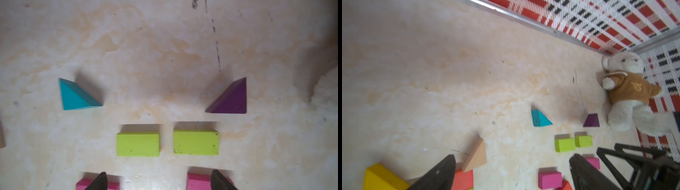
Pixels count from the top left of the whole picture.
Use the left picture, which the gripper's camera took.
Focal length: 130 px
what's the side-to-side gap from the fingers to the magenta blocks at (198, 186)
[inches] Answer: right by 2.2 inches
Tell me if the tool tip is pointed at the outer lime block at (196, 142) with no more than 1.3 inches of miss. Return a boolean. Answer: false
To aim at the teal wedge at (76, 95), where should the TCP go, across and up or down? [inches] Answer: left by 4.2 inches / up by 1.1 inches
